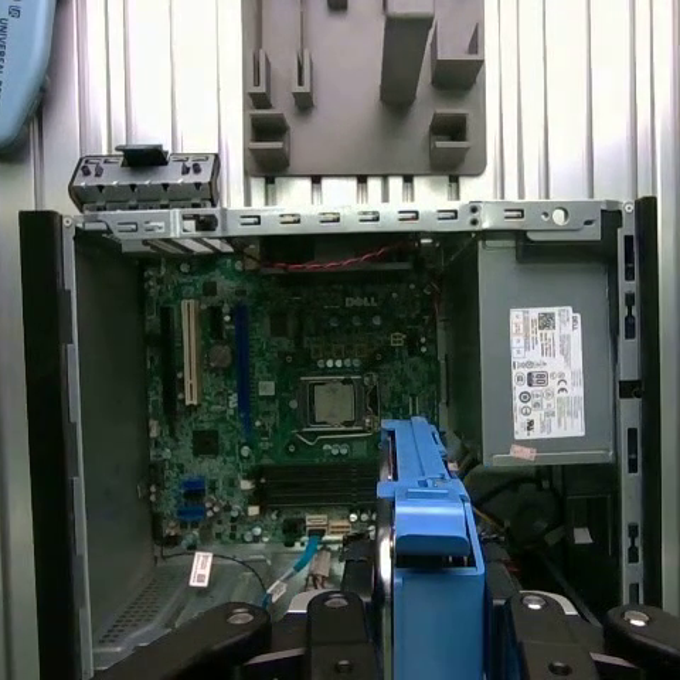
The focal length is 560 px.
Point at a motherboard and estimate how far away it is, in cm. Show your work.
Location: (279, 369)
Edge pixels: (149, 403), (440, 395)
Apparent span = √((440 - 149)² + (403 - 395)²) = 291 px
Physical span ≈ 24.5 cm
Depth = focal length × physical span / apparent span = 560 × 24.5 / 291 = 47.1 cm
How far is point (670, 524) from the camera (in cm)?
49.8
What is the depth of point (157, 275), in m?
0.468
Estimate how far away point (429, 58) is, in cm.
47.5
